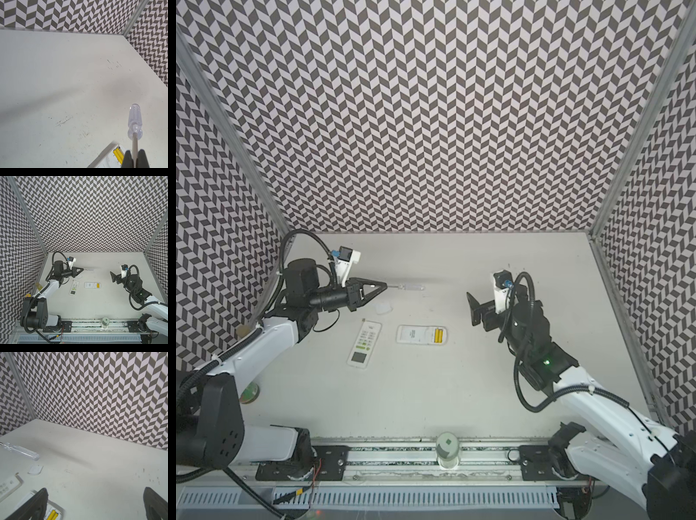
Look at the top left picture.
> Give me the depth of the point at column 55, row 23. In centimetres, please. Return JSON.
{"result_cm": 51.3}
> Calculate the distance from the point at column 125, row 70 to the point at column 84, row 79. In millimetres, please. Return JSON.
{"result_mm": 229}
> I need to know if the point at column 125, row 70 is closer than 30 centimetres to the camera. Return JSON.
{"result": false}
